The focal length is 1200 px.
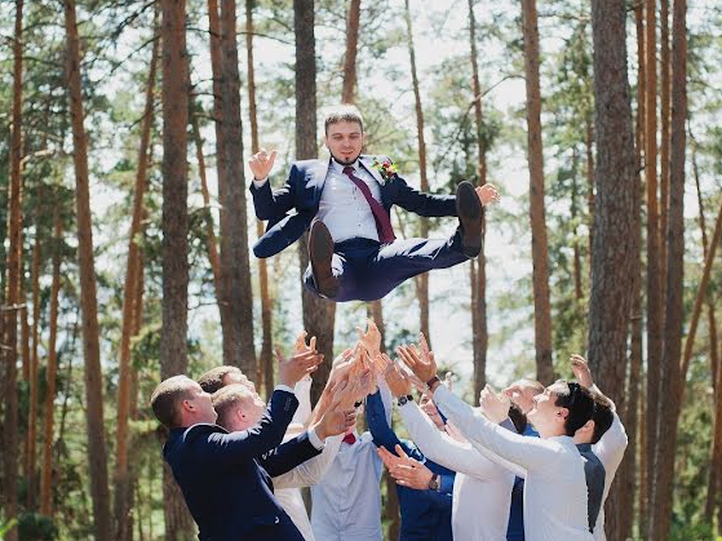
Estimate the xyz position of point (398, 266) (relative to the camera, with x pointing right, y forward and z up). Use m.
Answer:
(0.20, 6.47, 0.02)

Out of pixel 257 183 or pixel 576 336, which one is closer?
pixel 257 183

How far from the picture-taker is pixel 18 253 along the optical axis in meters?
23.0

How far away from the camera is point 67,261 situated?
28.1 metres

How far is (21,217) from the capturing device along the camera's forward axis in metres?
22.3

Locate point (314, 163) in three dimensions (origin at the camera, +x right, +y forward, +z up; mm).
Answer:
(-273, 7023, 628)

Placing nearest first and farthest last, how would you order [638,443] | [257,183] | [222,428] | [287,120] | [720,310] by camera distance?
1. [222,428]
2. [257,183]
3. [287,120]
4. [638,443]
5. [720,310]

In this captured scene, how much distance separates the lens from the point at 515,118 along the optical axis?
2734cm

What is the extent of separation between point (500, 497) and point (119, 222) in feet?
64.2

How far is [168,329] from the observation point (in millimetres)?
14413

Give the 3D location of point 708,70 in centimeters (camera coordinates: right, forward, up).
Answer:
(675, 2335, 389)

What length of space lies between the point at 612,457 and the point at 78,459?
3278cm

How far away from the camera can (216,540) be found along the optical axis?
514cm

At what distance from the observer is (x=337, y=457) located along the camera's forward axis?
7.36m

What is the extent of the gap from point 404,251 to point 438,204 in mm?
745

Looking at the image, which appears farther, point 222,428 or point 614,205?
point 614,205

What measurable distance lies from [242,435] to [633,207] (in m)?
6.83

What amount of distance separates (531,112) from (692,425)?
59.1 ft

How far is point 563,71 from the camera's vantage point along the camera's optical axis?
22684mm

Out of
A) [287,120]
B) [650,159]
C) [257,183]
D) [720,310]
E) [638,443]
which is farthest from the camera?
[720,310]

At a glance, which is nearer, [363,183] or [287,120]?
[363,183]

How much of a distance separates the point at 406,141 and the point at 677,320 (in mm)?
8368

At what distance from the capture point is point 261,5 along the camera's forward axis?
694 inches
